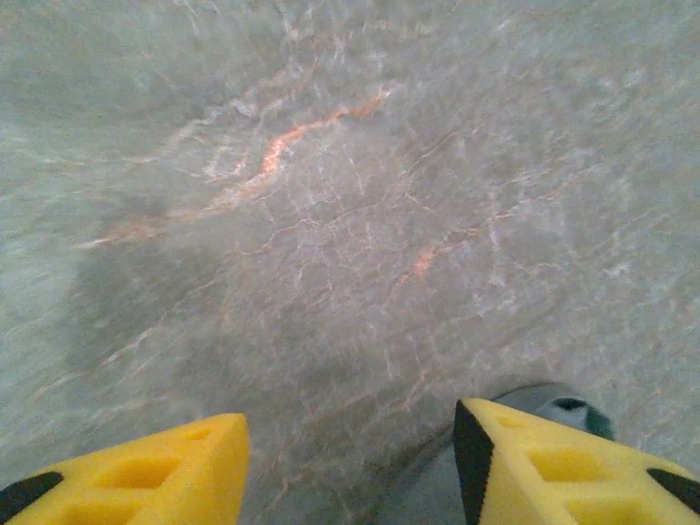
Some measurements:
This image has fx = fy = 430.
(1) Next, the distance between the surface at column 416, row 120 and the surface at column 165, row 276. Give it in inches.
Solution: 6.6 inches
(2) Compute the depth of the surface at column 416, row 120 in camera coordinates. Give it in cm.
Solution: 26.0 centimetres
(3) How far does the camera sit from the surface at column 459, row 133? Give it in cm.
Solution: 27.5 centimetres
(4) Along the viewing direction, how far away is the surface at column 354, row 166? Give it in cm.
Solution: 24.5 centimetres
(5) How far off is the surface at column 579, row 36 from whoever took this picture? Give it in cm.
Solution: 31.4 centimetres
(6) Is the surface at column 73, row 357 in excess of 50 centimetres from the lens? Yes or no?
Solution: no
